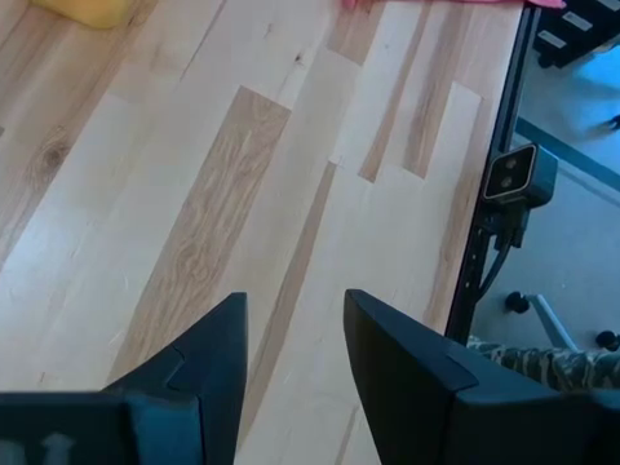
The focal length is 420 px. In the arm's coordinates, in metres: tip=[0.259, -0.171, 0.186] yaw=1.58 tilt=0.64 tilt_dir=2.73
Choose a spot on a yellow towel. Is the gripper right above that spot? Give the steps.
Yellow towel: at (106, 18)
Going straight down, the gripper lands at: (190, 325)
Error right in the picture ≈ -0.072 m
Error up in the picture ≈ 0.219 m
Picture right, in the arm's axes = (cos(yaw), sin(yaw)) = (cos(1.58), sin(1.58)) = (-0.009, 1.000)
Picture up, in the arm's axes = (-sin(yaw), cos(yaw)) = (-1.000, -0.009)
Move = error right * picture right + error up * picture up = -0.072 * (-0.009, 1.000) + 0.219 * (-1.000, -0.009) = (-0.218, -0.074) m
Target = tip + move = (0.259, -0.171) + (-0.218, -0.074) = (0.041, -0.245) m
Distance to move = sqrt((-0.218)^2 + (-0.074)^2) = 0.230 m
Lined up (within 0.02 m)? 0.230 >= 0.02, so no
